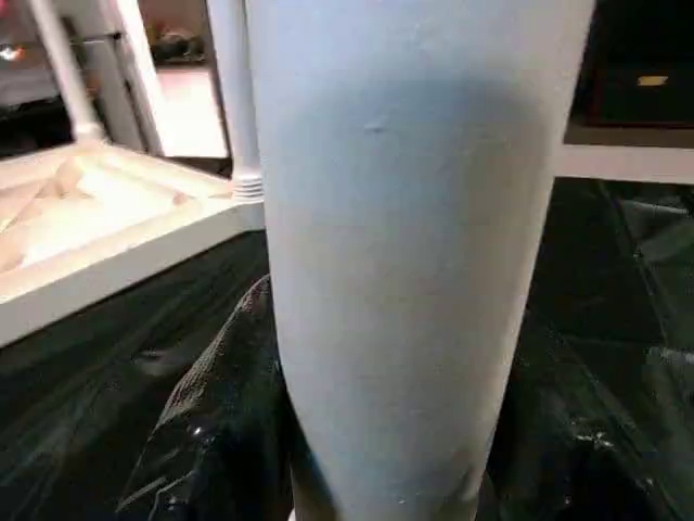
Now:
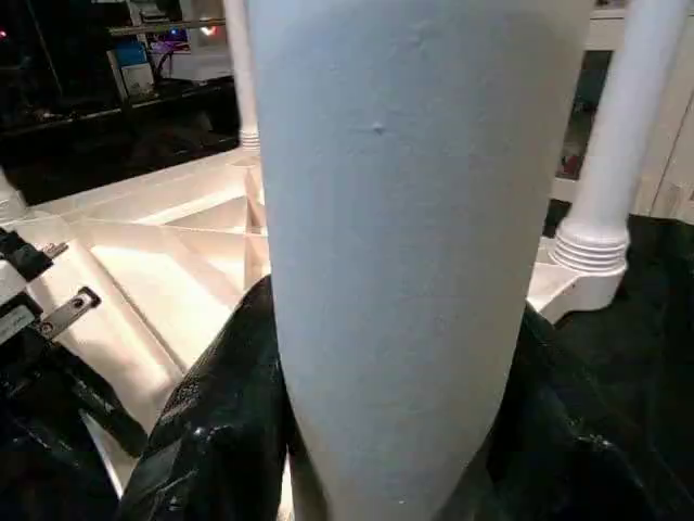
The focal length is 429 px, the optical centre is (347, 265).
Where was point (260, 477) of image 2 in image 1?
on the gripper
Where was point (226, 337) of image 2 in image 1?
on the gripper
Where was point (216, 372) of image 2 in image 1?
on the gripper
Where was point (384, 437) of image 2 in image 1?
moved
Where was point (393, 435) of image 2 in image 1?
moved
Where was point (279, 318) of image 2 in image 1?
on the gripper
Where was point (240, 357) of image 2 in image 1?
on the gripper
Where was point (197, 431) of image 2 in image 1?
on the gripper
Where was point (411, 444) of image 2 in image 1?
moved
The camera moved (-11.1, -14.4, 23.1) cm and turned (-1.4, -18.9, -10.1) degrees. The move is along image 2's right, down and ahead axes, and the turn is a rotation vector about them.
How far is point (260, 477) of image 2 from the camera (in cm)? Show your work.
Match in image 1: it moves with the camera, so can't triangulate
Depth by eye: about 6.2 cm
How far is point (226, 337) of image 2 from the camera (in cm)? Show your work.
Match in image 1: it moves with the camera, so can't triangulate
Depth by eye: about 7.1 cm
